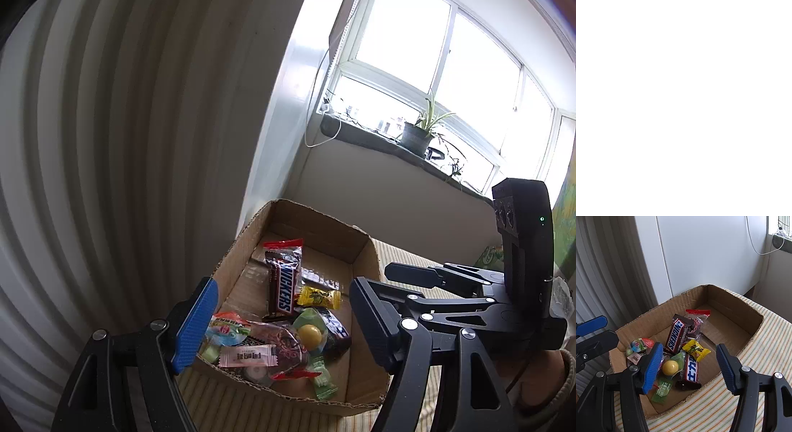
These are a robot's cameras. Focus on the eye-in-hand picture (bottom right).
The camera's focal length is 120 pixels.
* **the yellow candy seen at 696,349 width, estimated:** 2.4 cm
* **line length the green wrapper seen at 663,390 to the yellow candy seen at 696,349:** 9.1 cm
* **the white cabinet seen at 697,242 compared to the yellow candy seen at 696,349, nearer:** The yellow candy
